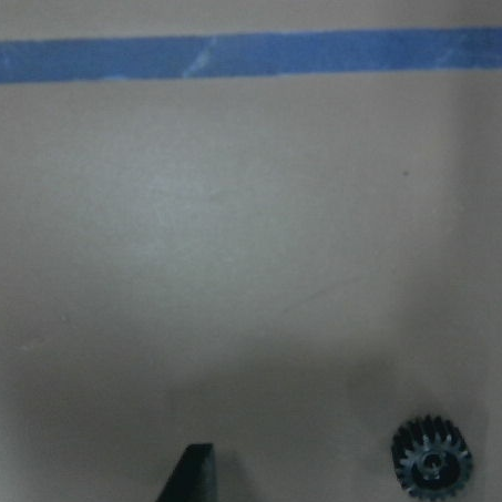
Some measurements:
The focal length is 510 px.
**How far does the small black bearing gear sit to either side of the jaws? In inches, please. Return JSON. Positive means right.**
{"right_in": 0.7}

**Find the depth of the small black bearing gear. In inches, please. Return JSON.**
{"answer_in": 5.9}

